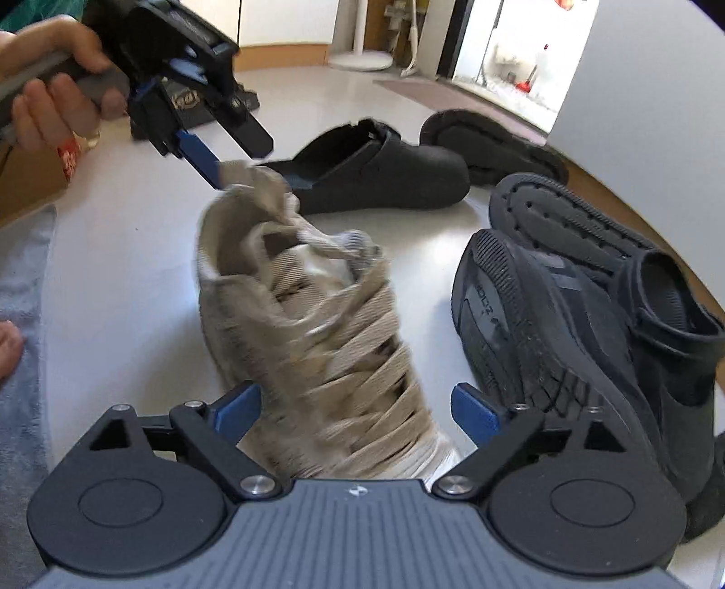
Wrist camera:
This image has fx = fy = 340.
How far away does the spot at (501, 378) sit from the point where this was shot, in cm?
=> 25.2 cm
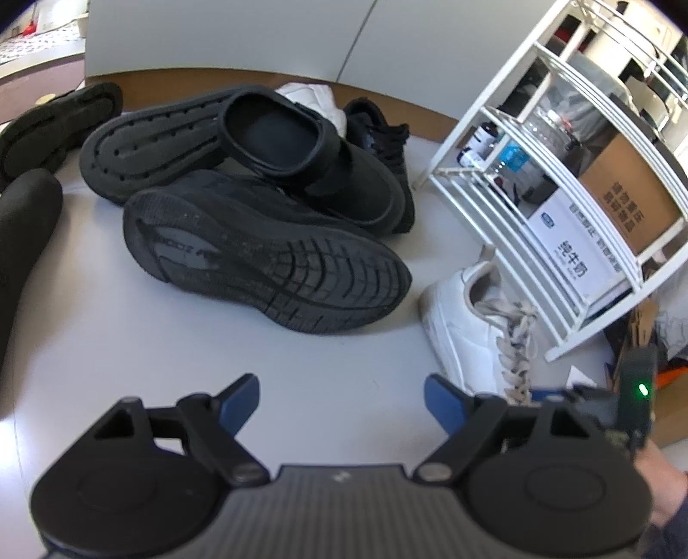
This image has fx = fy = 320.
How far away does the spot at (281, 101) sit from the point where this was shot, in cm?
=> 29.8 cm
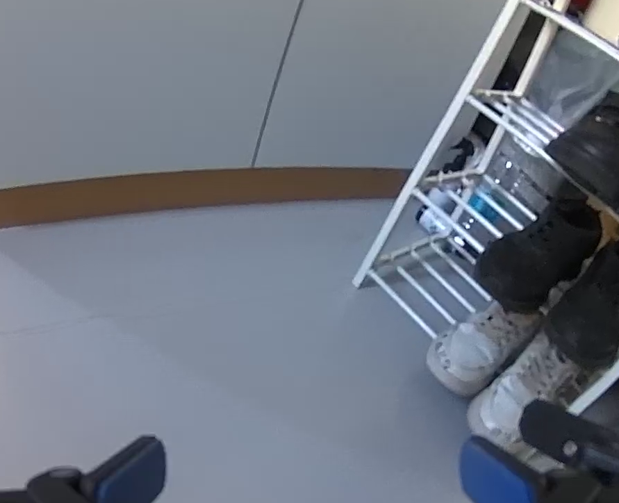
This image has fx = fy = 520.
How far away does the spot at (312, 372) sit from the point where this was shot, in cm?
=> 74.8 cm
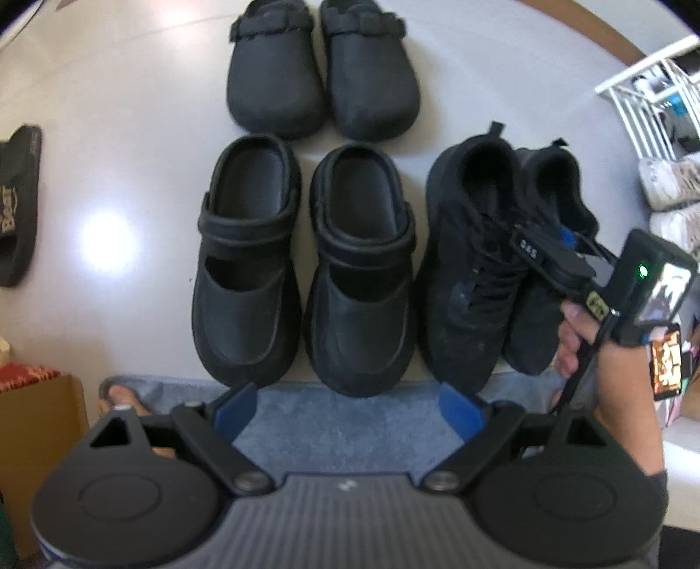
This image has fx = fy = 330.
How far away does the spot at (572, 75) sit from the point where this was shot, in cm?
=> 41.2 cm
